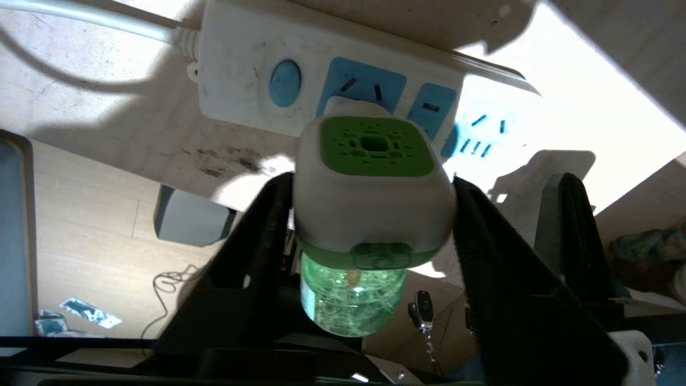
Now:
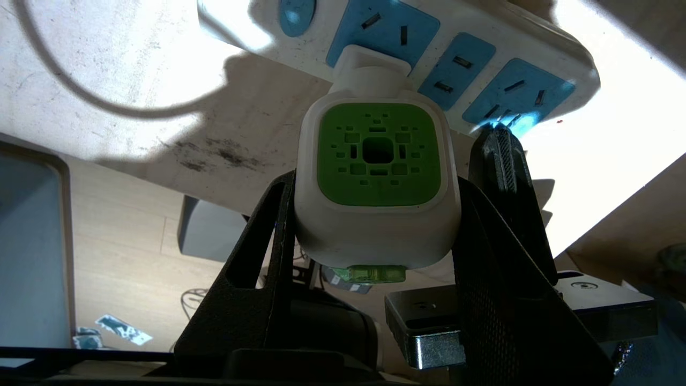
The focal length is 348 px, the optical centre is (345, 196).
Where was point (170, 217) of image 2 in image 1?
[143, 200]
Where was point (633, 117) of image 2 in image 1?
[611, 142]
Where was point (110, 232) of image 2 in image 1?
[78, 213]
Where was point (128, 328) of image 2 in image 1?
[96, 312]
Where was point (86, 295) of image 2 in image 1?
[50, 278]
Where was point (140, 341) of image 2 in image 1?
[109, 324]
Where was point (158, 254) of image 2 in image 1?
[130, 237]
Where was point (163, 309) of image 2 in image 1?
[134, 292]
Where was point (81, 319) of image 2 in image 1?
[44, 302]
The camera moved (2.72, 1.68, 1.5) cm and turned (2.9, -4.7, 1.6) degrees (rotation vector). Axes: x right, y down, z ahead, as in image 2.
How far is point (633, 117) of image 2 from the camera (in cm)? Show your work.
In image 1: (611, 142)
Lens distortion: small
Corrected for the turn = (611, 142) rotated by (-2.9, 4.7, -1.6) degrees = (656, 149)
Disparity in y = 149 - 117 = 32 px
Pixels from centre = 149 - 196 = -47 px
Depth = (focal length * move down - pixels from centre * move ahead) / disparity = (348 * 1.68 - (-47) * 1.5) / 32 = (584.64 - (-70.5)) / 32 = 655.14 / 32 = 20.5 cm
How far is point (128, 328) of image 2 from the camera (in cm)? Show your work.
In image 1: (96, 312)
Lens distortion: small
Corrected for the turn = (96, 312) rotated by (-2.9, 4.7, -1.6) degrees = (136, 332)
Disparity in x = 136 - 128 = 8 px, too small to triangulate
Depth ~ 160.3 cm
